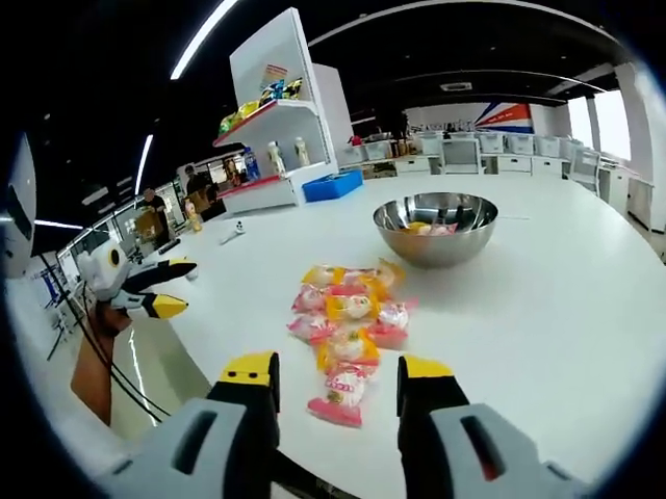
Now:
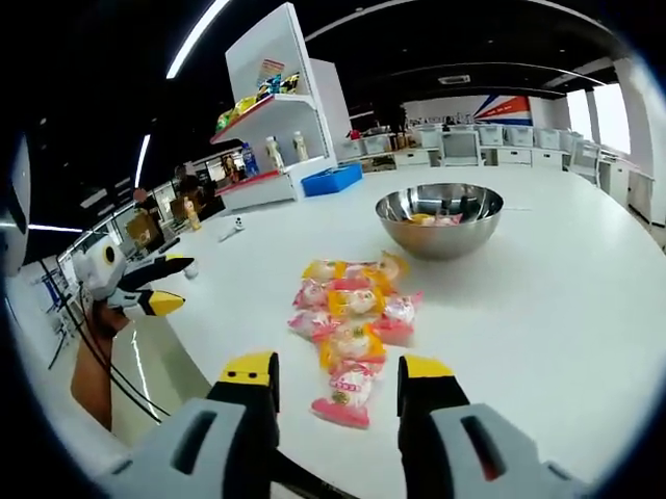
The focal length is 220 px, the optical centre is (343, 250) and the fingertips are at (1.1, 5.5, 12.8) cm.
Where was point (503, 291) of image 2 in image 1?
[499, 298]
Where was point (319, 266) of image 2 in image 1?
[319, 272]
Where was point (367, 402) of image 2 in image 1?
[361, 403]
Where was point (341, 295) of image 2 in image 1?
[339, 300]
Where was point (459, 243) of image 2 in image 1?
[454, 252]
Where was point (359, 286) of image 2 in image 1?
[356, 292]
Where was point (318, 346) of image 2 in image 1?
[316, 349]
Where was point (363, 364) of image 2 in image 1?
[356, 366]
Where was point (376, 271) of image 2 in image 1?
[372, 278]
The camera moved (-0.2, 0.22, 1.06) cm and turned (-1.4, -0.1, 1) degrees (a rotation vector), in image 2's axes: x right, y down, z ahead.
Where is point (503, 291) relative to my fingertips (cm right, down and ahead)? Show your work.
In image 1: (499, 298)
Lens distortion: too large to triangulate
Depth by eye ≈ 22.3 cm
Right of the camera ≈ 20.4 cm
Down from the camera ≈ 5.3 cm
Offset = (right, down, depth) - fingertips = (20.4, 5.3, 22.3) - (1.1, 5.5, 12.8) = (19.3, -0.2, 9.5) cm
If I closed now, would that point be between the fingertips? no
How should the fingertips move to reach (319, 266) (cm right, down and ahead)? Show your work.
In image 1: (319, 272)
Lens distortion: small
With the camera's turn undone = (319, 272) rotated by (1.4, 0.1, -1) degrees = (320, 267)
Parallax in x = 320 - 319 = 1 px, too small to triangulate
Depth by eye ≈ 35.0 cm
Right of the camera = (x - centre x) · depth / focal length = (319 - 343) · 35.0 / 220 = -3.8 cm
Down from the camera = (y - centre y) · depth / focal length = (266 - 250) · 35.0 / 220 = 2.5 cm
Offset = (right, down, depth) - fingertips = (-3.8, 2.5, 35.0) - (1.1, 5.5, 12.8) = (-4.9, -3.0, 22.2) cm
If I closed now, would that point be between the fingertips? no
